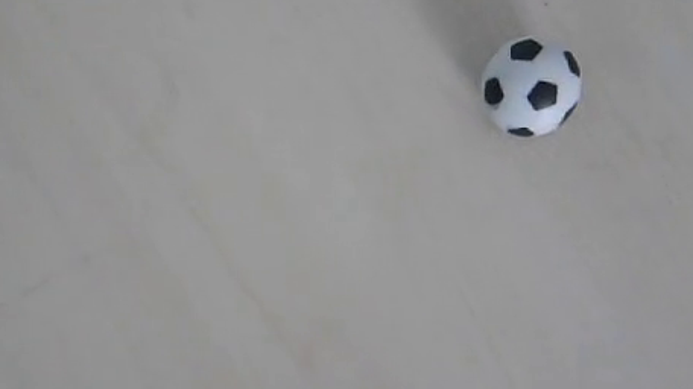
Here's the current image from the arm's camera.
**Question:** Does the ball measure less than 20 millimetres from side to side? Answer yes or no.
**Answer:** no

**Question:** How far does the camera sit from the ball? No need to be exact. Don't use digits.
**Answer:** two hundred fifty-nine millimetres

